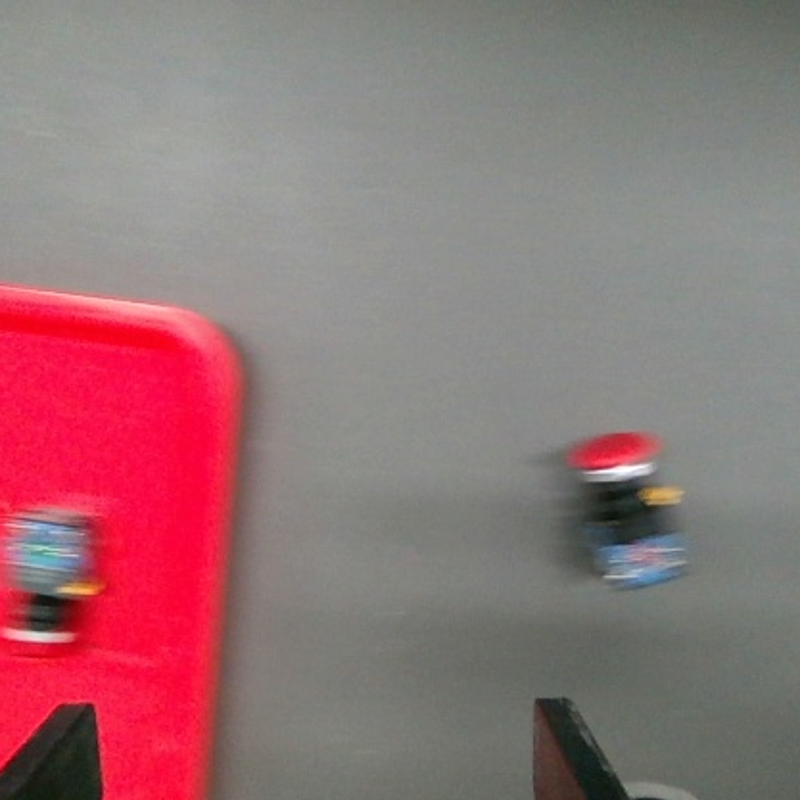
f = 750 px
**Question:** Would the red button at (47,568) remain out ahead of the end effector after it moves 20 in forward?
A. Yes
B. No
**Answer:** B. No

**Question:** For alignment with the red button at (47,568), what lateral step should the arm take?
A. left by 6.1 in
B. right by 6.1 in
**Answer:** A. left by 6.1 in

